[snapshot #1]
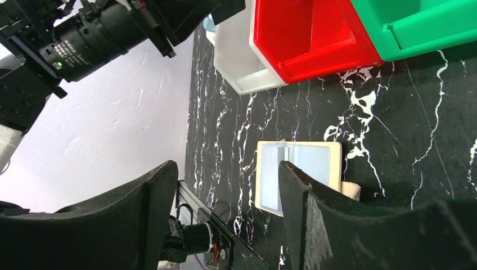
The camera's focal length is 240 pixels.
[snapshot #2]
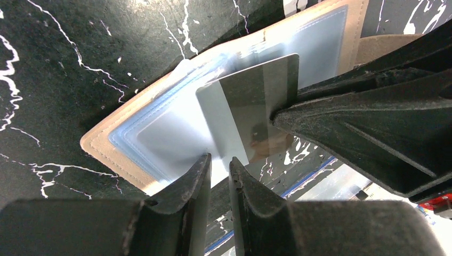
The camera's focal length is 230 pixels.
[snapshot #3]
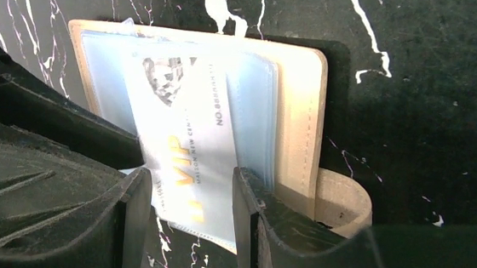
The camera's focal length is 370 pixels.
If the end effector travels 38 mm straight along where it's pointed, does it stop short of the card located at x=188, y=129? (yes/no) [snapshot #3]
no
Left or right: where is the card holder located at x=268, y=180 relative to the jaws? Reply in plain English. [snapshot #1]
Compared with the jaws, the card holder located at x=268, y=180 is off to the right.
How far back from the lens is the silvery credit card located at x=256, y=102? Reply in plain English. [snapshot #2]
The range from the camera to the silvery credit card located at x=256, y=102 is 129 mm.
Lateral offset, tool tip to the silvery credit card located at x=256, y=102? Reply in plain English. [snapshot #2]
To line the gripper up with the silvery credit card located at x=256, y=102, it needs to move 22 mm to the right.
